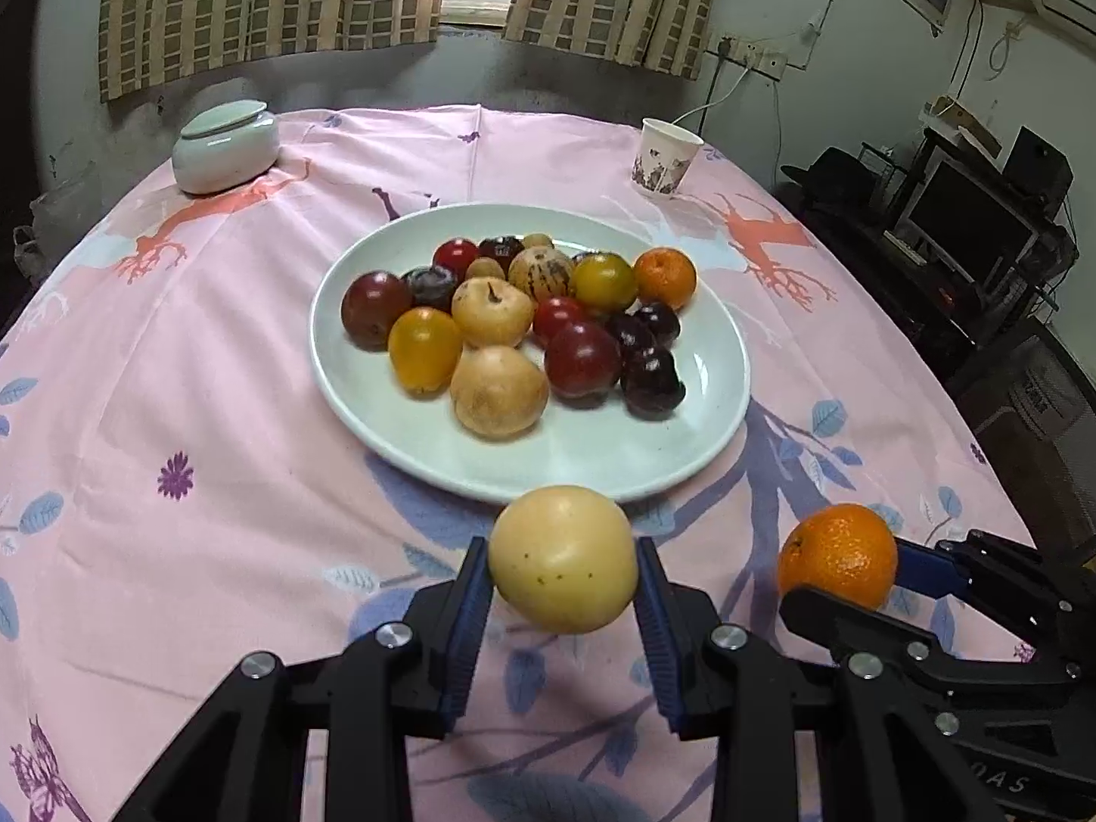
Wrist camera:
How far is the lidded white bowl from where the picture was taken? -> 32.6 centimeters
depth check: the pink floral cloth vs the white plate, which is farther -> The white plate
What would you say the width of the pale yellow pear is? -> 3.4 centimeters
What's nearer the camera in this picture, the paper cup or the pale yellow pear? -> The pale yellow pear
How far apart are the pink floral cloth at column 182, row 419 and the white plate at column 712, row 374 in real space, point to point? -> 31.3 centimeters
